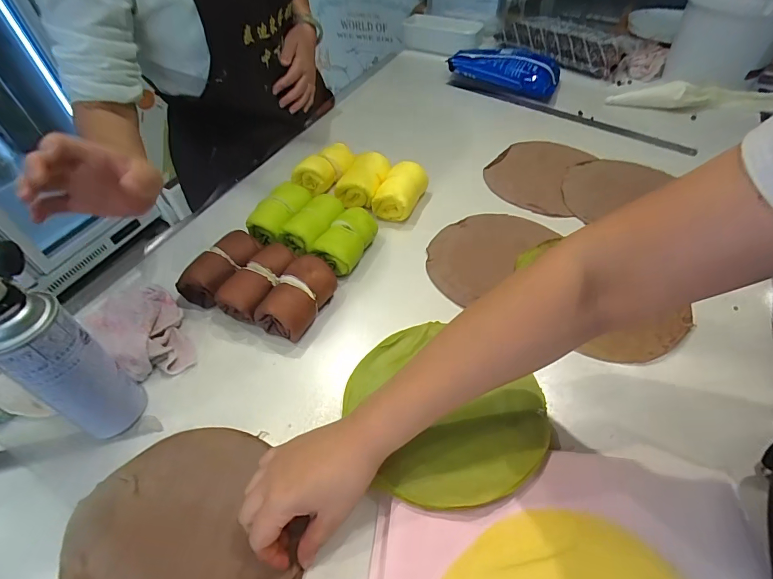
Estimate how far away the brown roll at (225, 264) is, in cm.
54.9
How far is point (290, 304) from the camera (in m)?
0.487
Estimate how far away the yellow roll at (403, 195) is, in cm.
64.1
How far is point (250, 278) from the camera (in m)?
0.507
